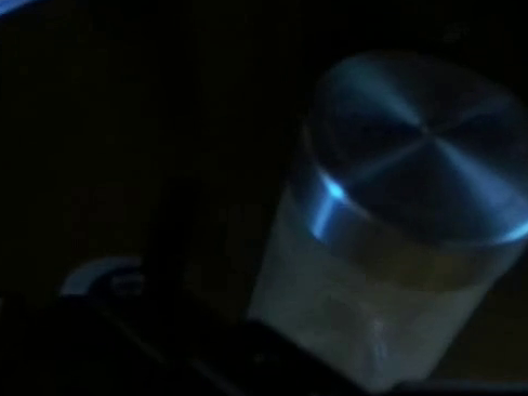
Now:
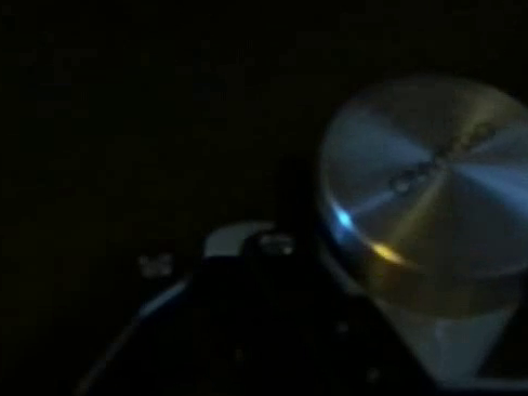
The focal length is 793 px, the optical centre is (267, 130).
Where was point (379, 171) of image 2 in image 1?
moved
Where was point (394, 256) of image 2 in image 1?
moved
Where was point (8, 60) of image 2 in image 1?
[42, 197]
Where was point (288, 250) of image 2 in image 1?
on the gripper
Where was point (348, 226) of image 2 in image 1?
moved
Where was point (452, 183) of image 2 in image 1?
moved
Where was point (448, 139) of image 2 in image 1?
moved
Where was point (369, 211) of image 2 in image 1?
moved
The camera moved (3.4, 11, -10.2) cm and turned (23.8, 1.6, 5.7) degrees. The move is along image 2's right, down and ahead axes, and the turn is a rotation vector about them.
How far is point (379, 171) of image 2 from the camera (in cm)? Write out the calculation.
Same point in image 1: it moved, so can't triangulate
Depth by eye ≈ 13.4 cm
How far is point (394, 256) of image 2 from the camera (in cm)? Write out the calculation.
Same point in image 1: it moved, so can't triangulate
Depth by eye ≈ 12.4 cm
